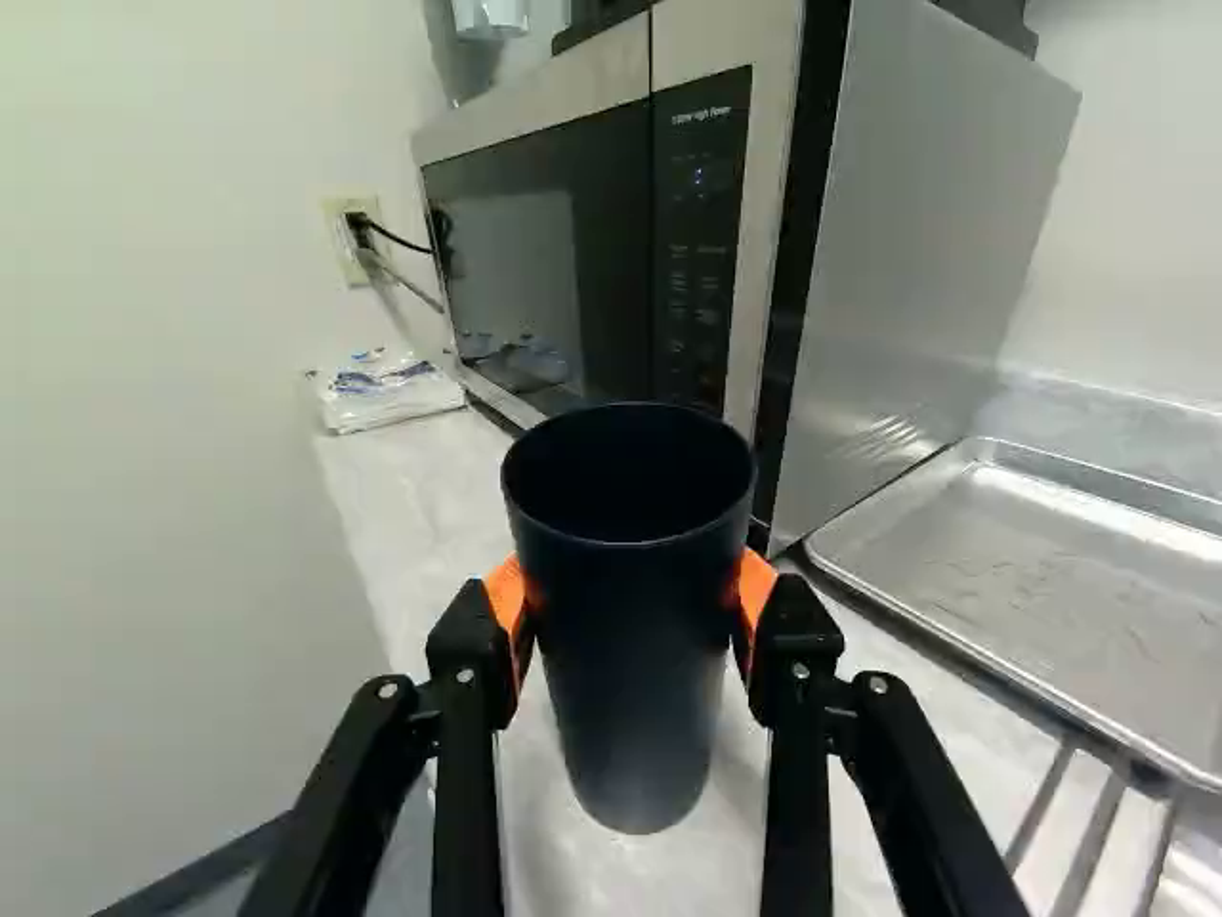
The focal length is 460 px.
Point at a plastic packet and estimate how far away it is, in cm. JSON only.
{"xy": [388, 388], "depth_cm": 59.9}
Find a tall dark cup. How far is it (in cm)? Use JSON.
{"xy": [636, 671], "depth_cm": 13.0}
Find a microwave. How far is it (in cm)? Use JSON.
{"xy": [592, 249], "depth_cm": 30.0}
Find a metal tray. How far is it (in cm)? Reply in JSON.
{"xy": [1070, 554], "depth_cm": 34.6}
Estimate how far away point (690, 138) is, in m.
0.213
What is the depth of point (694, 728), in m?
0.157
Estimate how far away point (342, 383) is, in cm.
58.8
